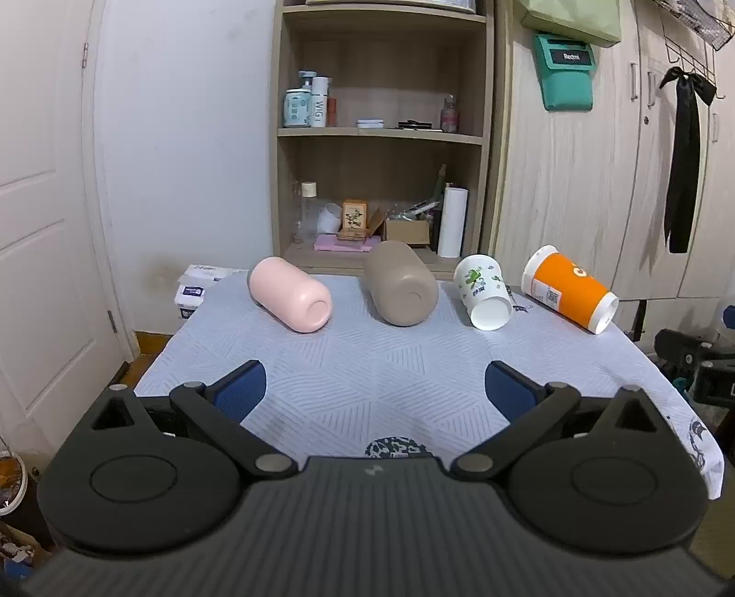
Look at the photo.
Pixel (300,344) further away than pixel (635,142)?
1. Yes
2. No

2

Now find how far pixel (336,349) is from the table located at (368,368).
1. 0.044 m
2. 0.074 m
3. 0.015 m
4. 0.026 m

1

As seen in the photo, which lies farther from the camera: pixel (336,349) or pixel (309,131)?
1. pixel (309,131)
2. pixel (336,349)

1

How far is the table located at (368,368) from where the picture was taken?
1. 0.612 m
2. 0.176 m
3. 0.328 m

3

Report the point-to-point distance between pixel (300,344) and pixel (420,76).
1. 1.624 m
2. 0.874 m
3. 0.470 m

2

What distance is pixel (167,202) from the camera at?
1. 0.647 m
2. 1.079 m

2

